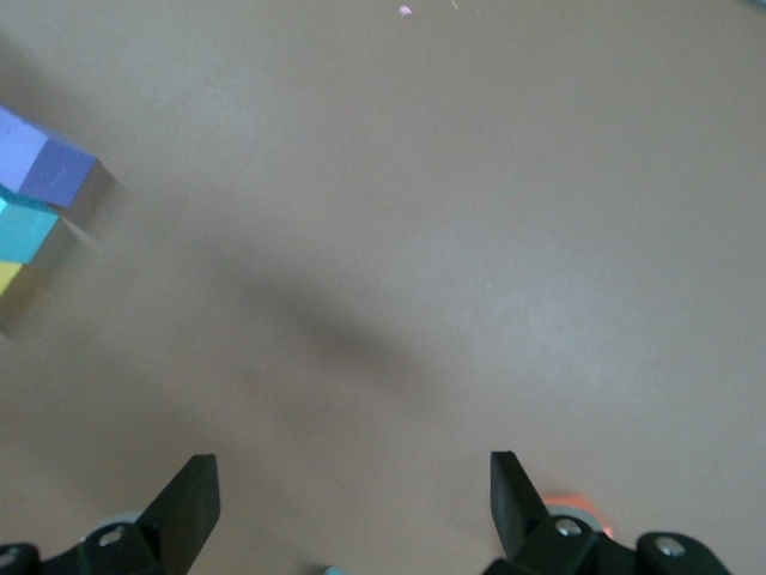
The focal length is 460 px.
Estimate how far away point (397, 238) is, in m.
0.425
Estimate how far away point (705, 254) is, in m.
0.390
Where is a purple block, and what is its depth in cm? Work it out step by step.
Pixel: (46, 168)
Opposite edges: (18, 194), (49, 131)
Size in the image = sqrt((49 - 18)^2 + (194 - 131)^2) = 70 px
True size: about 6.4 cm
Distance from the camera = focal length * true size / size in the image = 460 * 6.4 / 70 = 42.1 cm
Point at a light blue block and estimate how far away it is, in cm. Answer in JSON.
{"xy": [28, 221], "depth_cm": 44.4}
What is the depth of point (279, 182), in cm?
44.1
